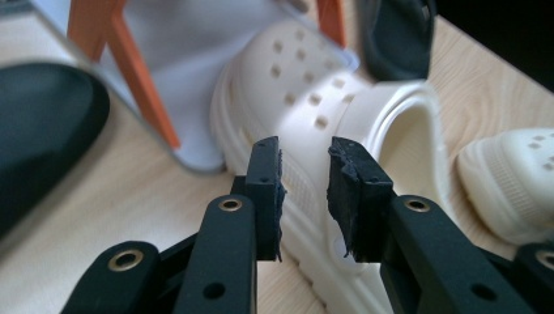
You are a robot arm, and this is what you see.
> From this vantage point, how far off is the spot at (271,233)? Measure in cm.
7.8 cm
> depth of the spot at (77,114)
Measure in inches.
7.5 in
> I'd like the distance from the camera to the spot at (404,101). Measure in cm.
15.6 cm
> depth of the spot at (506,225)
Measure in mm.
231 mm
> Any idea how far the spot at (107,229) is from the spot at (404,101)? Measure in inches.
7.6 in
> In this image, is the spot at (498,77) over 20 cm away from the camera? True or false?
true
